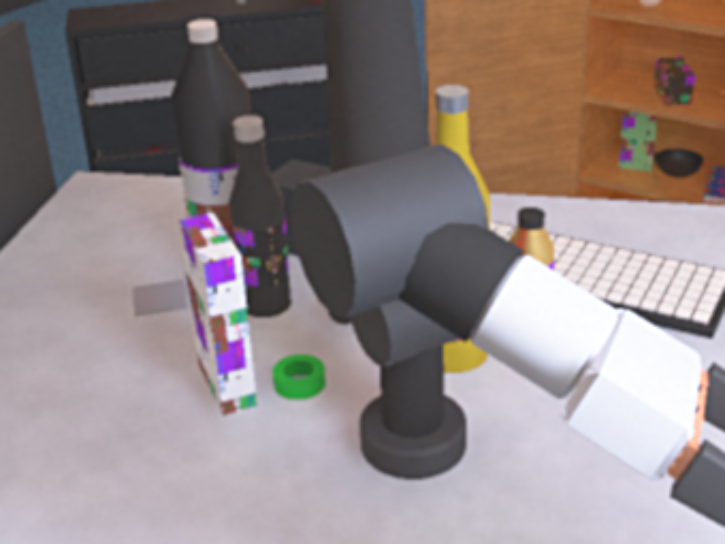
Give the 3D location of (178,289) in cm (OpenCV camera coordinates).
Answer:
(-22.0, 2.0, 132.1)

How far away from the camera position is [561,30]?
102.40 inches

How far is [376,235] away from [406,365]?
0.42m

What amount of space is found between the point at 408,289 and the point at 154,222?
36.77 inches

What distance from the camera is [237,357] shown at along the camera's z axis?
1.09 metres

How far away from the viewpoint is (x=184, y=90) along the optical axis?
3.991 feet

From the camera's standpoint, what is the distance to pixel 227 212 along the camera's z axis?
1280 millimetres

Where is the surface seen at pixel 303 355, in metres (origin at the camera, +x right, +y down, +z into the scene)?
(-0.062, 0.087, 1.169)

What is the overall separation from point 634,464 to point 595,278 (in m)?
0.76

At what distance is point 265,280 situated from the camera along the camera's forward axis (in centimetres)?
124.1

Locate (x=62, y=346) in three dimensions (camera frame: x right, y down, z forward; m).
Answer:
(-0.333, 0.083, 1.235)

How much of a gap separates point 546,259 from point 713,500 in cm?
66.9

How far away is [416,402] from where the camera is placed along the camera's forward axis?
1.00 metres

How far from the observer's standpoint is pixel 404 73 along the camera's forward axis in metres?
0.66

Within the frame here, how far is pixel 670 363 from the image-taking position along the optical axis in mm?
596

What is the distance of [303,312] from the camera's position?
127.3 cm
